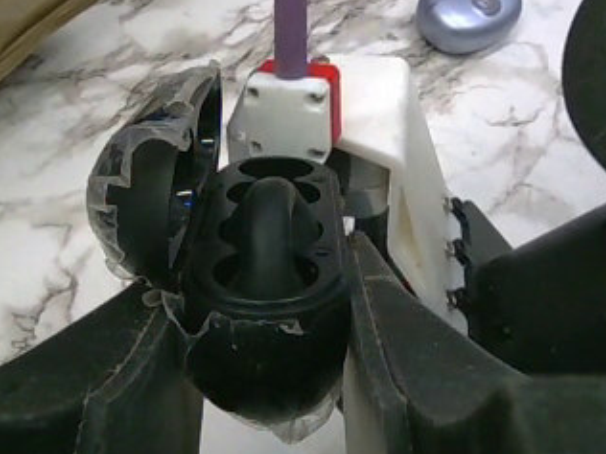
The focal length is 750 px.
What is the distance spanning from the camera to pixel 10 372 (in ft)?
0.266

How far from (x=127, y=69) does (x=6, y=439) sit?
37.5 centimetres

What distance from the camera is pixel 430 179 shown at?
0.646 feet

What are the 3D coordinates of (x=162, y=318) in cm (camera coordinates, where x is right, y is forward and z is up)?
(-1.8, 10.0, -1.2)

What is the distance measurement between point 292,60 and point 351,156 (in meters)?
0.028

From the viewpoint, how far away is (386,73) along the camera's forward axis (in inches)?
7.56

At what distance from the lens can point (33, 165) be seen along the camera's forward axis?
1.209 feet

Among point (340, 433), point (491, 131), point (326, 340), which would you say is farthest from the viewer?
point (491, 131)

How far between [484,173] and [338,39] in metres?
0.114

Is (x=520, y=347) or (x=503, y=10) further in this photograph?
(x=503, y=10)

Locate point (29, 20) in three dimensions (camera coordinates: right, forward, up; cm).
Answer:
(-12.8, 34.4, 9.7)

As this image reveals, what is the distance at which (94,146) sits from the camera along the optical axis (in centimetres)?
37.6

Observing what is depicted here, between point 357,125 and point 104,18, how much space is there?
0.947 feet

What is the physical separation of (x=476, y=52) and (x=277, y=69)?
299 mm

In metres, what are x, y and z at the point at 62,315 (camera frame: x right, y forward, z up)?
(-0.106, 0.336, -0.038)

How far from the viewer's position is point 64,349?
89 millimetres

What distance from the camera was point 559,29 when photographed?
1.449 ft

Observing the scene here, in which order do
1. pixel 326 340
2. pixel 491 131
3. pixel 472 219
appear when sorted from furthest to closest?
pixel 491 131 > pixel 472 219 > pixel 326 340

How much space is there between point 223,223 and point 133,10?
337 millimetres

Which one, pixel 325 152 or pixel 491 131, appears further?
pixel 491 131

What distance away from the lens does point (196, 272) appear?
10.6 centimetres

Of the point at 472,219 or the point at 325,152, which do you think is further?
the point at 472,219

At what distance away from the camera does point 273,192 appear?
4.60 inches
